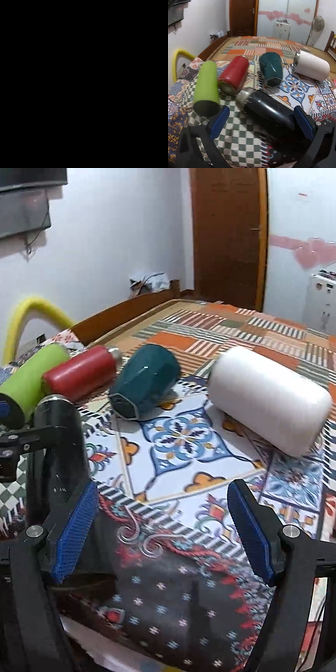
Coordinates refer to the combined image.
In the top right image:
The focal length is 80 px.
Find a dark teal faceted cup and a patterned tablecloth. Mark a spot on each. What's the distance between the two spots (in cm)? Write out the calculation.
Dark teal faceted cup: at (271, 70), depth: about 19.2 cm
Patterned tablecloth: at (295, 84), depth: about 23.7 cm
Difference in the image plane: about 8.9 cm
Depth difference = 23.7 - 19.2 = 4.5 cm
Distance = sqrt(difference in the image plane^2 + depth difference^2) = sqrt(8.9^2 + 4.5^2) = 10.0 cm
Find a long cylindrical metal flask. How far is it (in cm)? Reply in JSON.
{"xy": [272, 112], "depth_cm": 11.0}
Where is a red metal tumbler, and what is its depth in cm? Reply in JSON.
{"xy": [234, 75], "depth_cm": 17.8}
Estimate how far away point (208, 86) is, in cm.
14.5
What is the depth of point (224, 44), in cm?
88.9
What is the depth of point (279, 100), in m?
0.20
